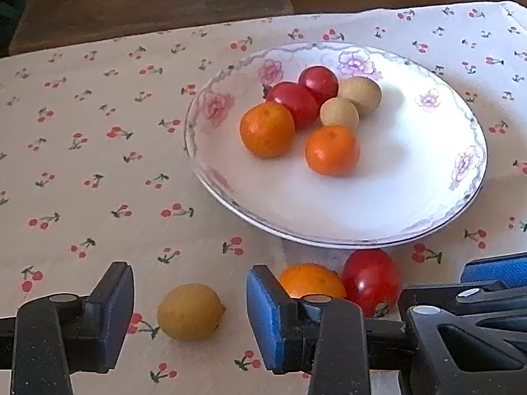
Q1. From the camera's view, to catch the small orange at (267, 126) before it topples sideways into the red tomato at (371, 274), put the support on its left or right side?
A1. right

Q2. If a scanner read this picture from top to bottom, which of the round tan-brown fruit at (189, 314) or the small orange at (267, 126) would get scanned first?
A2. the small orange

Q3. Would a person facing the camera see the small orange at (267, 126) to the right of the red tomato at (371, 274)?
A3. yes

